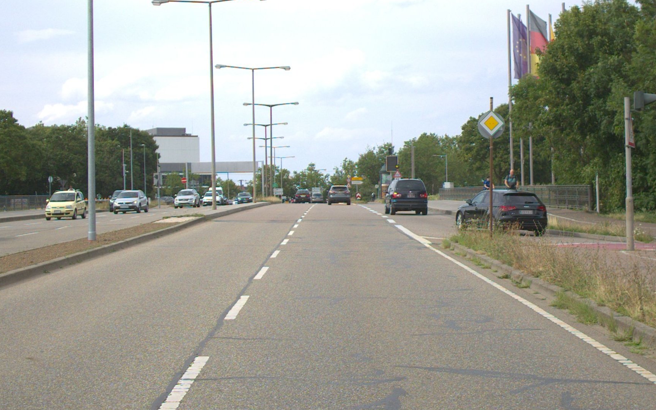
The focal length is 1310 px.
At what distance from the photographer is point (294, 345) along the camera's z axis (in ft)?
40.1

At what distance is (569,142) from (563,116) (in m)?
9.90

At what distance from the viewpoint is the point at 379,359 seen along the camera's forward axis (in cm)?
1128

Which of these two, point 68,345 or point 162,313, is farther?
point 162,313

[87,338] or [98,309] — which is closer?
[87,338]

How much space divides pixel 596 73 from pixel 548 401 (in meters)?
40.1

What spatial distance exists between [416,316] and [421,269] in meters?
7.50

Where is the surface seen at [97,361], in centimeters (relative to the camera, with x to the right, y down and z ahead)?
(-197, 133, 1119)

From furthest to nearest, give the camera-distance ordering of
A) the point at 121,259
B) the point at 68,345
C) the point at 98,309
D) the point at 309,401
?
1. the point at 121,259
2. the point at 98,309
3. the point at 68,345
4. the point at 309,401

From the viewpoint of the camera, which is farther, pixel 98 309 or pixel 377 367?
pixel 98 309

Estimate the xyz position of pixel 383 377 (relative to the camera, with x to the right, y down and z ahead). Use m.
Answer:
(0.43, 1.35, 10.27)

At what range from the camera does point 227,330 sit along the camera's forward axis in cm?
1333

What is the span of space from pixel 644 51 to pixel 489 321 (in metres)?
31.3

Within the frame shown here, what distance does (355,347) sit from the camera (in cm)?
1210

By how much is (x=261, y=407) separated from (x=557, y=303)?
8.23m

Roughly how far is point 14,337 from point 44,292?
16.6ft

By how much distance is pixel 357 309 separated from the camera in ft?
50.9

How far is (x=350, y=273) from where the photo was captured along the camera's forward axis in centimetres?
2137

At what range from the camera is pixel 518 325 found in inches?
548

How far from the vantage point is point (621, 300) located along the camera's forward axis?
14.2 meters

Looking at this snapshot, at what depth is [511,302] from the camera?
651 inches

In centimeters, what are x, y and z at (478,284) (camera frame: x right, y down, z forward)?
(224, 116, 1939)

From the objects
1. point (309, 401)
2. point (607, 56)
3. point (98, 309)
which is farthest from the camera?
point (607, 56)
